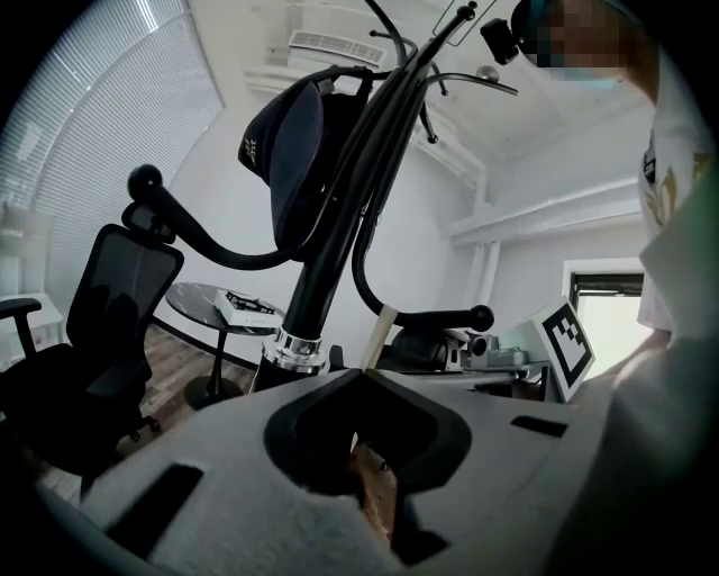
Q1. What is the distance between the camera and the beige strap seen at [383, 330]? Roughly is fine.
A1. 117 millimeters

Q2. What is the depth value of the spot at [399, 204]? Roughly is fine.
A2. 1658 millimeters

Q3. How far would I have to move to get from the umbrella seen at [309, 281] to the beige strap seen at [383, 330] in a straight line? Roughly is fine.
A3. 64 millimeters

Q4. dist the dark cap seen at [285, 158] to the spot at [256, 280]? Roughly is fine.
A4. 1550 millimeters

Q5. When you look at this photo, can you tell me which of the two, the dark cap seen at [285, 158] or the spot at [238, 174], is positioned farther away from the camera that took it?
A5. the spot at [238, 174]

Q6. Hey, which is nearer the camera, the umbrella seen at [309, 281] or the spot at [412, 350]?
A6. the umbrella seen at [309, 281]

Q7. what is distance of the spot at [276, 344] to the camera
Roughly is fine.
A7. 118 millimeters

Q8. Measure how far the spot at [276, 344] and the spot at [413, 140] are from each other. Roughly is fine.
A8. 2105 millimeters

